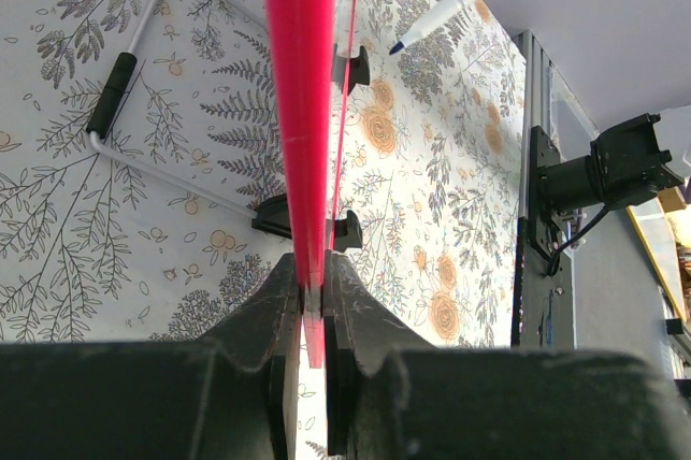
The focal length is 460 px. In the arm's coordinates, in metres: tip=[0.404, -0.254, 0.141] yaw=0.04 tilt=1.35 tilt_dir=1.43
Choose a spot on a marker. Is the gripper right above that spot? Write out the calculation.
Marker: pixel (450, 8)
Spot straight below the gripper: (163, 318)
Offset right in the image ≈ 0.043 m
Offset up in the image ≈ 0.112 m
Image right, in the arm's axes = (cos(yaw), sin(yaw)) = (cos(0.04), sin(0.04)) = (0.999, 0.040)
Image up, in the arm's axes = (-sin(yaw), cos(yaw)) = (-0.040, 0.999)
Move = offset right × image right + offset up × image up = 0.043 × (0.999, 0.040) + 0.112 × (-0.040, 0.999) = (0.038, 0.114) m
Goal = tip + move = (0.404, -0.254) + (0.038, 0.114) = (0.442, -0.140) m
Length of the move = √(0.038² + 0.114²) = 0.120 m
Lined up (within 0.02 m)? 0.120 ≥ 0.02, so no
